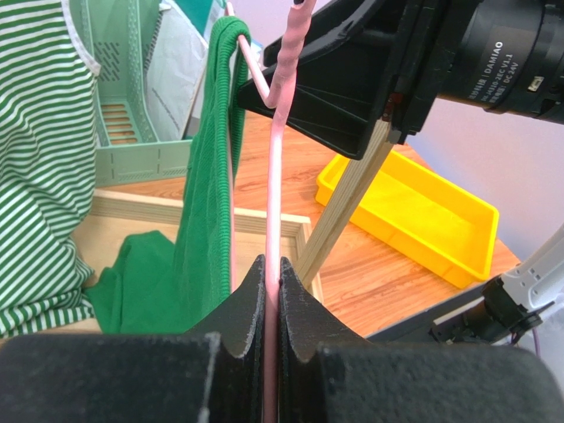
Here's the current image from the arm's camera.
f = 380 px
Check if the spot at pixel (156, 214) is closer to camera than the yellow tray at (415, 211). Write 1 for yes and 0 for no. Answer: 1
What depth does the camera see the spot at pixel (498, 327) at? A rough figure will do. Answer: 61 cm
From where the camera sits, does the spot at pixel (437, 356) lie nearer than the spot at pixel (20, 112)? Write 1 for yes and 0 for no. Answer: 1
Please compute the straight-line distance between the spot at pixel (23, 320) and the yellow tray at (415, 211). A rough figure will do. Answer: 76 cm
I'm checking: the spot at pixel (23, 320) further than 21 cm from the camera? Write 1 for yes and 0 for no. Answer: 1
